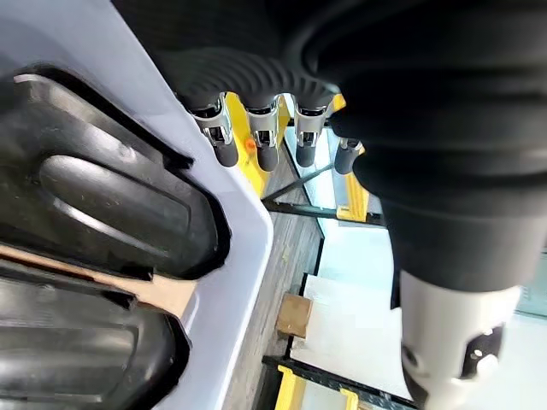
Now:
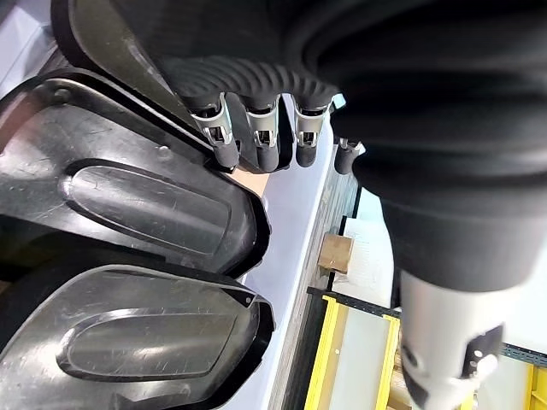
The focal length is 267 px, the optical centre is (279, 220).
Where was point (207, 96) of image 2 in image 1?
on the gripper
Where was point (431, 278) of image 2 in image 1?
on the gripper
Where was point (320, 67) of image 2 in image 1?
on the gripper
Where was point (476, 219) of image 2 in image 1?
on the gripper
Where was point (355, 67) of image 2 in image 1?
on the gripper
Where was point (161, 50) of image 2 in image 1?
on the gripper
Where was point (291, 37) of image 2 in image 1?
on the gripper
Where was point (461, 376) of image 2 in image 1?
on the gripper
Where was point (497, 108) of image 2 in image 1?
on the gripper
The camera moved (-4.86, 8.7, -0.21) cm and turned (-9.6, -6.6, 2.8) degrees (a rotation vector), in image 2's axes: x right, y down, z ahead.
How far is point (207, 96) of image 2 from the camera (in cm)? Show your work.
Match in image 1: it moves with the camera, so can't triangulate
Depth by eye ≈ 9.9 cm
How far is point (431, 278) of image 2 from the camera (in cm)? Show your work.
Match in image 1: it moves with the camera, so can't triangulate
Depth by eye ≈ 6.1 cm
